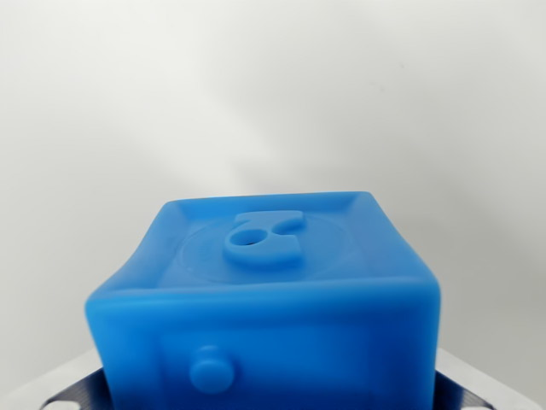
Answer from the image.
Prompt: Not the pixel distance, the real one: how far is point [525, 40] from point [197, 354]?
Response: 6.6 inches

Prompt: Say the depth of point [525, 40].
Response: 6.5 inches

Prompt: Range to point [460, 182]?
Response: 7.1 inches

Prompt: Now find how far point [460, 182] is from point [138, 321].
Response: 5.9 inches

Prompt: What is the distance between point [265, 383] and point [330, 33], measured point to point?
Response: 5.2 inches

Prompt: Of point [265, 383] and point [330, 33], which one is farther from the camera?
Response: Point [330, 33]

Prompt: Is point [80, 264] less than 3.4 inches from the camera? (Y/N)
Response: N

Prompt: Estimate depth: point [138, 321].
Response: 2.7 inches

